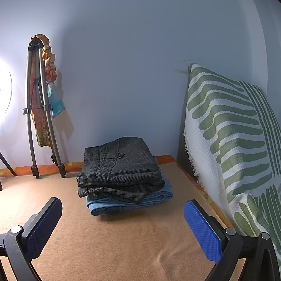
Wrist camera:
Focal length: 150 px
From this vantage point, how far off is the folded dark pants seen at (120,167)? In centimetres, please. 37.8 cm.
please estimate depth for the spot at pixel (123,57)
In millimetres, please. 483 mm.
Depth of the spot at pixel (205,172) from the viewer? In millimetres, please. 462 mm.
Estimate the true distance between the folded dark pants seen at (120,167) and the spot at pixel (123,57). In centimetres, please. 39.3 cm.
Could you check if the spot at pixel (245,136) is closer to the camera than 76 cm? Yes.
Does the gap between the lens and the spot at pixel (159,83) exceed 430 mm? Yes.
